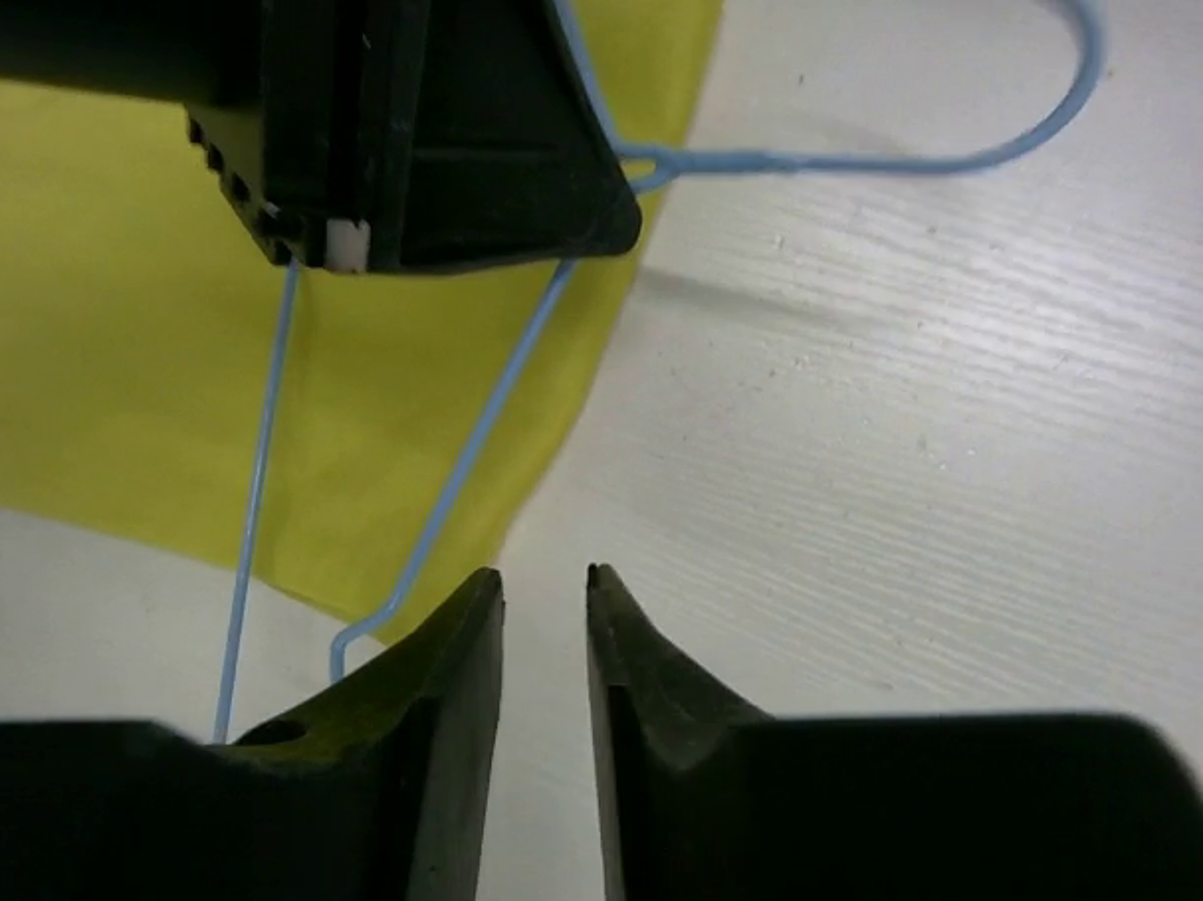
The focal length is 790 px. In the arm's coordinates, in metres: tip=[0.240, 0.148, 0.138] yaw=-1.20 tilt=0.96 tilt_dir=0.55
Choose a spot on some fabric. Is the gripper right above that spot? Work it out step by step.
Fabric: at (108, 298)
Where the gripper would land: (643, 559)
Offset right in the picture: about -0.190 m
Offset up in the picture: about 0.097 m
Picture right, in the arm's axes = (cos(yaw), sin(yaw)) = (cos(-1.20), sin(-1.20)) = (0.362, -0.932)
Picture up, in the arm's axes = (-sin(yaw), cos(yaw)) = (0.932, 0.362)
Move = offset right * picture right + offset up * picture up = -0.190 * (0.362, -0.932) + 0.097 * (0.932, 0.362) = (0.022, 0.212) m
Goal = tip + move = (0.240, 0.148) + (0.022, 0.212) = (0.262, 0.360) m
Length of the move = sqrt(0.022^2 + 0.212^2) = 0.213 m
Lined up (within 0.02 m)? 0.213 >= 0.02, so no
